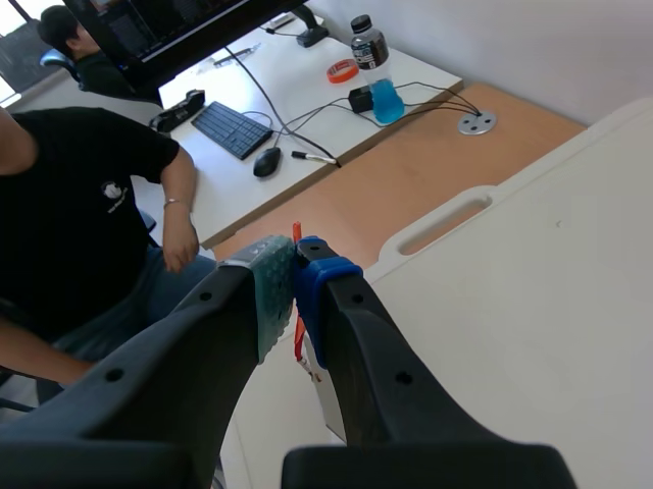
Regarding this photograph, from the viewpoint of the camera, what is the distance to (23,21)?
7.551 feet

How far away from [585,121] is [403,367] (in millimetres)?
783

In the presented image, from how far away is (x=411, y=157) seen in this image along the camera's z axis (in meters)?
0.808

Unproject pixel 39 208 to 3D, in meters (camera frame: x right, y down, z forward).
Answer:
(-0.568, -0.066, 0.764)

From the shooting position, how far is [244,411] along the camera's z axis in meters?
0.338

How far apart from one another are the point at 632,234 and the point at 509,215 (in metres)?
0.092

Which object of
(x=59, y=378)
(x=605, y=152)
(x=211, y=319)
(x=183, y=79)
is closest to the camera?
(x=211, y=319)

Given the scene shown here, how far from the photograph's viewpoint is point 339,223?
76.8cm

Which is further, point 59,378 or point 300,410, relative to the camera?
point 59,378

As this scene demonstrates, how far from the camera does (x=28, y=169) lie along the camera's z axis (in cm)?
74.2

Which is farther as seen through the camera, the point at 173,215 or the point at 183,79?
the point at 183,79

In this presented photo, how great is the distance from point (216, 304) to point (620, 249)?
0.328 meters

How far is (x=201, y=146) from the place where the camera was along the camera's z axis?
1.180 meters

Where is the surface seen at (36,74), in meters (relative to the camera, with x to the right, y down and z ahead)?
(-1.840, -1.042, 2.445)

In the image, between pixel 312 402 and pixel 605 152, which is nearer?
pixel 312 402

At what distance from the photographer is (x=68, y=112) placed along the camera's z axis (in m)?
0.836

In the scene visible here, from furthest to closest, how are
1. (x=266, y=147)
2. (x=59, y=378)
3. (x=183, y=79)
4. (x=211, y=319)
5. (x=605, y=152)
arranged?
(x=183, y=79) > (x=266, y=147) > (x=59, y=378) > (x=605, y=152) > (x=211, y=319)

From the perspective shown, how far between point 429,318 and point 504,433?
0.100 meters

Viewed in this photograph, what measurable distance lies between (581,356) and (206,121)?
1225mm

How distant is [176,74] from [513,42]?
896 millimetres

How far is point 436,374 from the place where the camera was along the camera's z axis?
29.8cm

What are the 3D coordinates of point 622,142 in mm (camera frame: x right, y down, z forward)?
(269, -93, 364)

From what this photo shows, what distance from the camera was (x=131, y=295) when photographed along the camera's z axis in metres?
0.996
